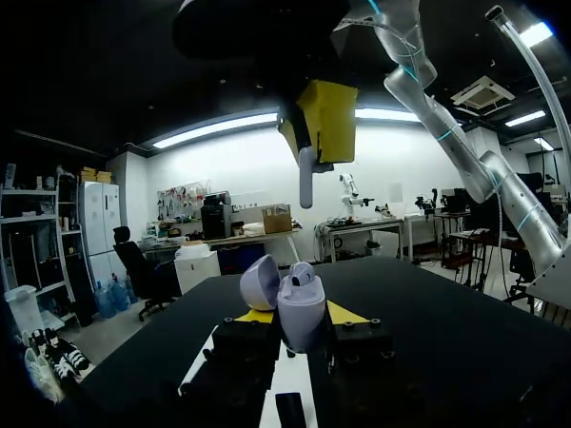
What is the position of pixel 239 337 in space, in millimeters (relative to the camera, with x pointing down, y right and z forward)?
(45, -18, 63)

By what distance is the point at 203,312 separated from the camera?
38.8cm

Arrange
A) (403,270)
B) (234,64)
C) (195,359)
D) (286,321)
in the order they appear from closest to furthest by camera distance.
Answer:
(286,321)
(195,359)
(403,270)
(234,64)

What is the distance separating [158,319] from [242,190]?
2.907 metres

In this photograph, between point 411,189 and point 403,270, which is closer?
point 403,270

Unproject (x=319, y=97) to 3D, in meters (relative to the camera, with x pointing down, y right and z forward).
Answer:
(-0.051, 0.013, 0.075)

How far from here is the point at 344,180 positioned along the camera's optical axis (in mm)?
2772

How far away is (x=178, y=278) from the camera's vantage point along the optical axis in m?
1.980

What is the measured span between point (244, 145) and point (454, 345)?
346.9 cm

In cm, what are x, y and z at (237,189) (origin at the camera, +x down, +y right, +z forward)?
(-39.4, -77.7, 316.8)

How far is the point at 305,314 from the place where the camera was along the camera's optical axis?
0.082 metres

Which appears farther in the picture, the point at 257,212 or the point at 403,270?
the point at 257,212

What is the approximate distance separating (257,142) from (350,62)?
6.698ft

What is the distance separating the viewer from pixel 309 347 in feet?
0.279

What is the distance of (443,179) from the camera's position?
9.567 ft

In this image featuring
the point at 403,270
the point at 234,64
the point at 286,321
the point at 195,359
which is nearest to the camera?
the point at 286,321

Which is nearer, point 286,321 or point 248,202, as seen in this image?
point 286,321

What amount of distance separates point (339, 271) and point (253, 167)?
2841mm

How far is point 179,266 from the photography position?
1966mm

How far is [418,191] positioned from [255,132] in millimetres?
3003

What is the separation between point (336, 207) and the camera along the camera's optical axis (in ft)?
9.988

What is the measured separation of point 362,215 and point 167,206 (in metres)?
3.343

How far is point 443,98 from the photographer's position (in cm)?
245.6
